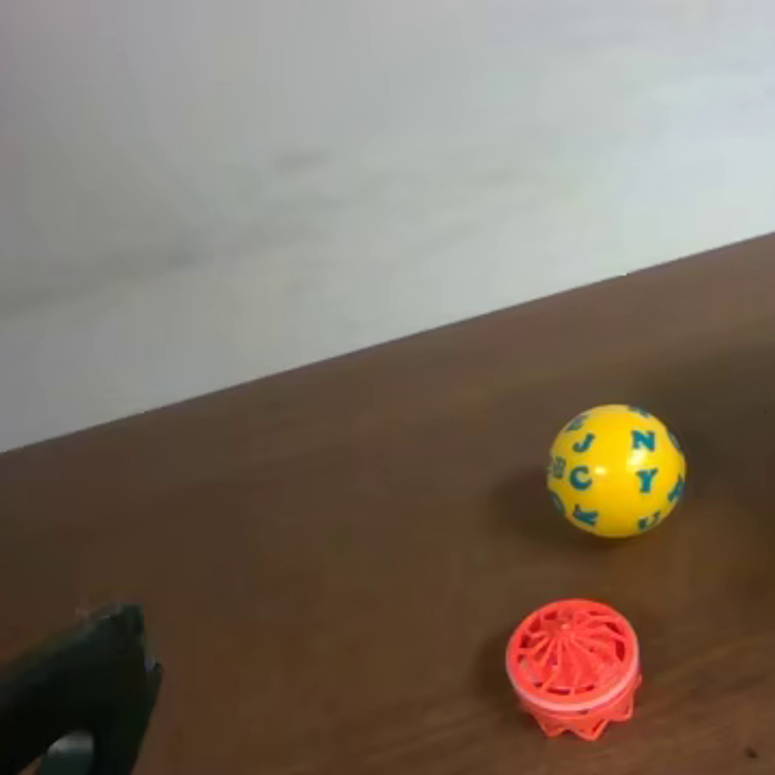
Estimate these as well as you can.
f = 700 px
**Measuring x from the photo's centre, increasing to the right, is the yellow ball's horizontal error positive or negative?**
Positive.

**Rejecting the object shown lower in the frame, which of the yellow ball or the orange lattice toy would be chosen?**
The yellow ball.

